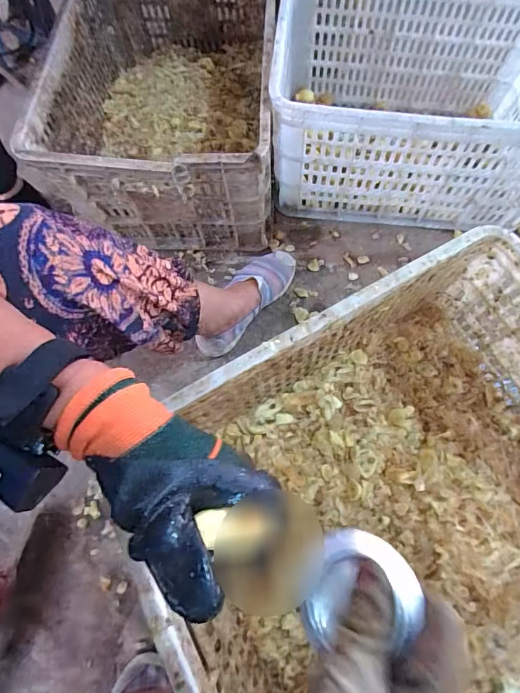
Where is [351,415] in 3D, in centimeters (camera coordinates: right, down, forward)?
(14.5, 10.0, 63.6)

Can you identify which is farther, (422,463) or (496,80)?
(496,80)

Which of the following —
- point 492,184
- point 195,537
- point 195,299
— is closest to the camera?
point 195,537

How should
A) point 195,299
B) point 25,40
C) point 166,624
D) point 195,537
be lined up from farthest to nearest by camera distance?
point 25,40 > point 195,299 > point 166,624 > point 195,537

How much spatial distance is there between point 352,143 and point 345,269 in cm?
24.2

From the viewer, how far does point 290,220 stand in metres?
0.795

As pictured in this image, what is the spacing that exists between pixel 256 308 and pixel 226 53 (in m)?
0.609

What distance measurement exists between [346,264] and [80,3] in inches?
25.47

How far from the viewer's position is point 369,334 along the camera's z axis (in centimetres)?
62.8

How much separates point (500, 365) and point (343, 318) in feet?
1.031

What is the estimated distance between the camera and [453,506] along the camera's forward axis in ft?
1.717

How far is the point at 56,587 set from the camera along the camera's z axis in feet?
2.155

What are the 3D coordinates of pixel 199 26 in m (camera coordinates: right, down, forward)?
(-0.132, -0.698, 0.791)

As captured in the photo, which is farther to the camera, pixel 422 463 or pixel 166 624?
pixel 422 463

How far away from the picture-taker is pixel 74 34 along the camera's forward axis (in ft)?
2.058

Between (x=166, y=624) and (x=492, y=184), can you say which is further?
(x=492, y=184)

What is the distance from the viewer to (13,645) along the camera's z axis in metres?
0.639

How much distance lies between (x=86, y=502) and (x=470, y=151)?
795mm

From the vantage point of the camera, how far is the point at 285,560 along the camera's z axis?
255mm

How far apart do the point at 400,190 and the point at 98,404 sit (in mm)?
640

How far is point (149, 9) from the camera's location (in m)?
0.748

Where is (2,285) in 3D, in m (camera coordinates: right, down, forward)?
(-0.186, -0.049, 0.312)

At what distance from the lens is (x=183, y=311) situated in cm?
51.1
